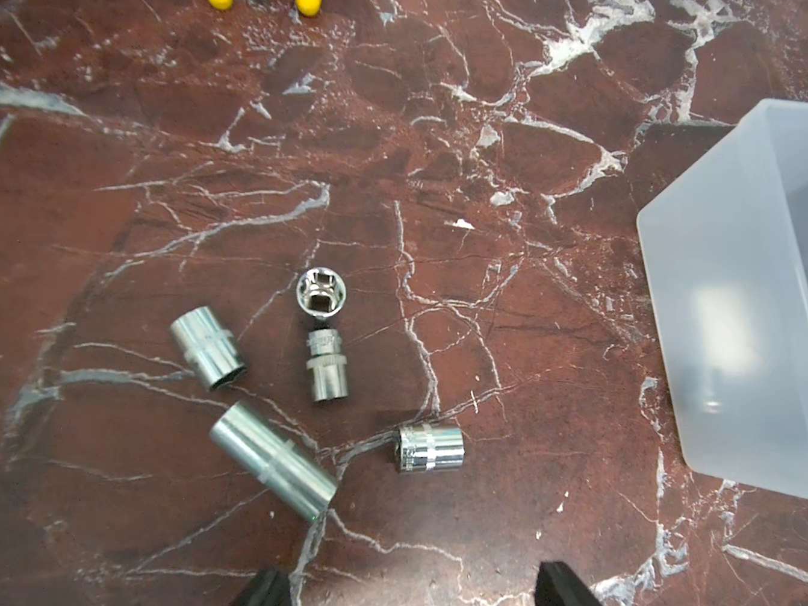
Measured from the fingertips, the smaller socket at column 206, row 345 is ten centimetres away.
